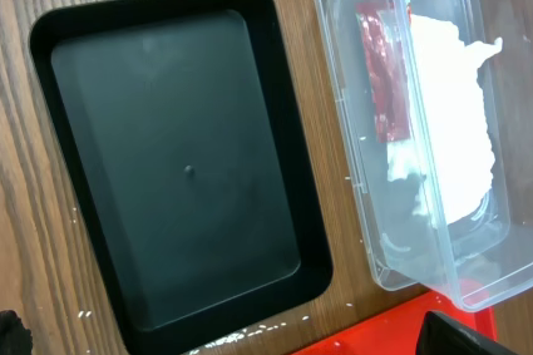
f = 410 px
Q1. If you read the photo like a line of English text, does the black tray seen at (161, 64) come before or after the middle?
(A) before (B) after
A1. A

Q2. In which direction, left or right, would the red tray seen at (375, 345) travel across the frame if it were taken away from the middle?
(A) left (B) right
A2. B

